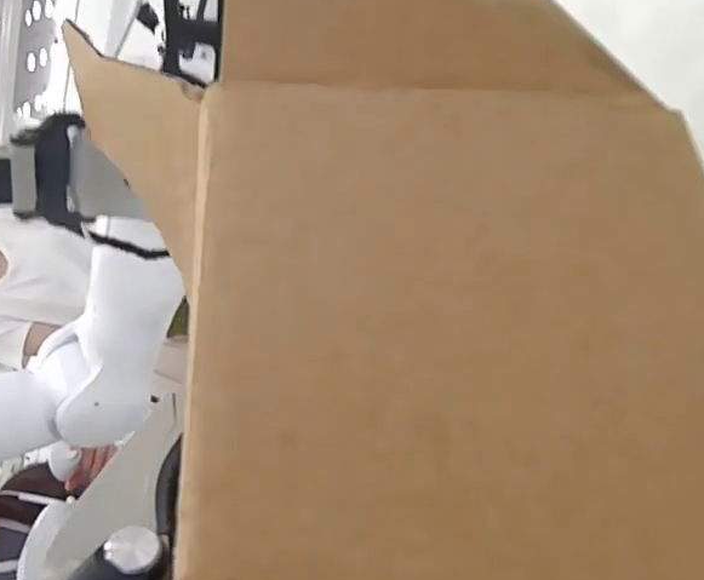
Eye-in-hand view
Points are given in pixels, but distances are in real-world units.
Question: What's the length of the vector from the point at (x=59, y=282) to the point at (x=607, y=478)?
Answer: 130.0 centimeters.

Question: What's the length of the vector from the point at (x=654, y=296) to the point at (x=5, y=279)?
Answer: 130.9 centimeters.

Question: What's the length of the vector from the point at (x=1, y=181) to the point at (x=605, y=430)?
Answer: 23.2 centimeters.

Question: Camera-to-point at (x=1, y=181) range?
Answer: 21.6 centimeters.

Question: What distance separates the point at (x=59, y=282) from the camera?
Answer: 118.3 centimeters.

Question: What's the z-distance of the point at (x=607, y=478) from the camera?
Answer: 6.8 centimeters.

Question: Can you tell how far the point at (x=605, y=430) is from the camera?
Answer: 7.1 centimeters.

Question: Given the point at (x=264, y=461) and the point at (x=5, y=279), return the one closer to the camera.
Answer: The point at (x=264, y=461).

